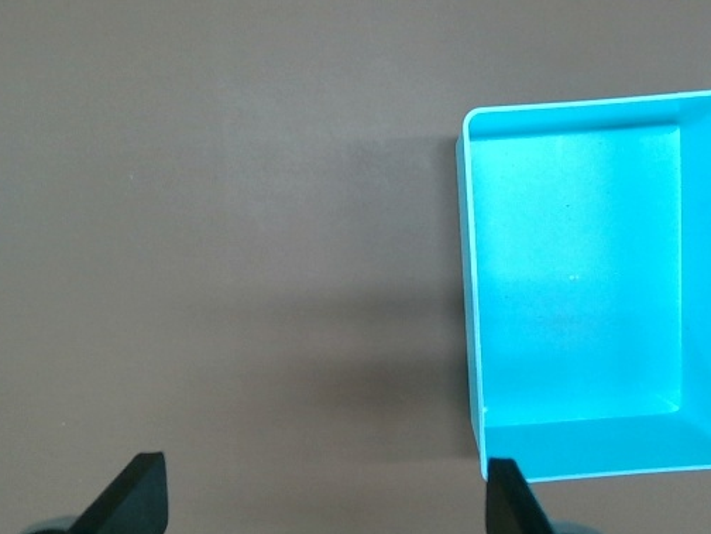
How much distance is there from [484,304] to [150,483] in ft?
1.482

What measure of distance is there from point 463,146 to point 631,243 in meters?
0.224

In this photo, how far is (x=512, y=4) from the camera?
0.520 m

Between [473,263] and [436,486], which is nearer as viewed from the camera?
[473,263]

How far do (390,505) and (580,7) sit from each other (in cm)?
53.7

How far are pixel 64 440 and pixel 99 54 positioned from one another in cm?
39.7

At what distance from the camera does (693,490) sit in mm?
566

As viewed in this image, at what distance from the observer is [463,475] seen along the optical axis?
22.48 inches

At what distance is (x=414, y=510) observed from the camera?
0.577 metres

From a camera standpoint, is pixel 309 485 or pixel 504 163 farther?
pixel 309 485

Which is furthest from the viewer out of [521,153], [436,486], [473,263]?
[436,486]

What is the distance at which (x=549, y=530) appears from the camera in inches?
4.49

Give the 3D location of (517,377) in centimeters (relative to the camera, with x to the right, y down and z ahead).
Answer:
(16.7, 11.4, 55.9)

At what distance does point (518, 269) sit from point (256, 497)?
0.365m

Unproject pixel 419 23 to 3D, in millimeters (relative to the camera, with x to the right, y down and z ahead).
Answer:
(62, -234, 524)

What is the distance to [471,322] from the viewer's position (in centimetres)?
50.1

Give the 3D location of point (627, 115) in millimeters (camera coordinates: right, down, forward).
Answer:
(242, -135, 479)

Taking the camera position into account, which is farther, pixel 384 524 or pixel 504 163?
pixel 384 524

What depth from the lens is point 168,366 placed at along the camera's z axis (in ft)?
1.859

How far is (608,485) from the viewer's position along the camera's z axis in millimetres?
568

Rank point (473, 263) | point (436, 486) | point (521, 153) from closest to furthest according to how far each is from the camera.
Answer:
1. point (473, 263)
2. point (521, 153)
3. point (436, 486)

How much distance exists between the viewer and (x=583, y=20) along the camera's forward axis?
52.0 centimetres

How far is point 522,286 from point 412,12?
0.947ft
